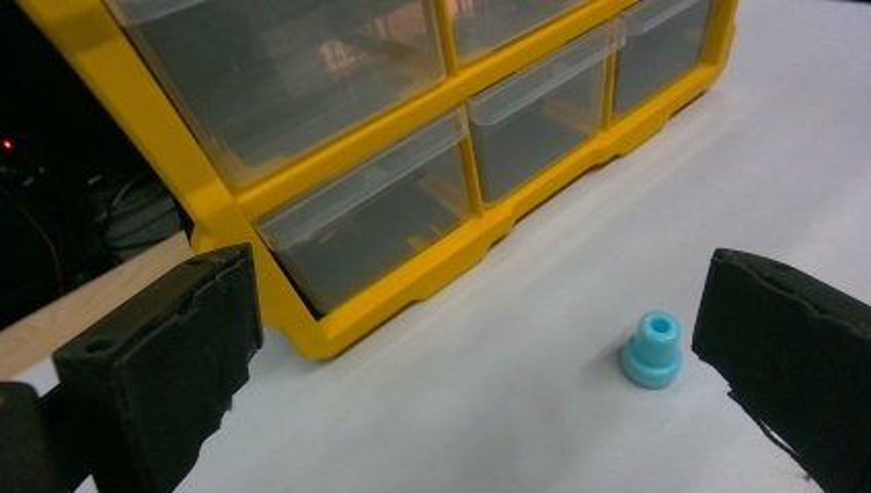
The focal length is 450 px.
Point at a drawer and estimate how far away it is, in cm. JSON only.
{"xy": [344, 235], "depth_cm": 23.2}
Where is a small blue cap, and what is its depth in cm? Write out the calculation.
Pixel: (652, 350)
Edges: (623, 351), (678, 351)
Apparent size = 678 - 623 = 55 px
Real size ≈ 2.5 cm
Depth = focal length × real size / apparent size = 450 × 2.5 / 55 = 20.5 cm
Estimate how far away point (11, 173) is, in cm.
123.0
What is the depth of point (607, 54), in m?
0.262
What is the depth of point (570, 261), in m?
0.281
